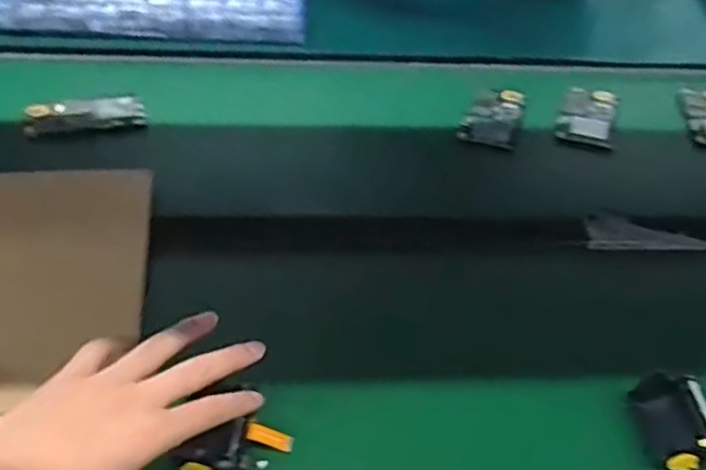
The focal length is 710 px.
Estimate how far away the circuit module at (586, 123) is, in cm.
86.5
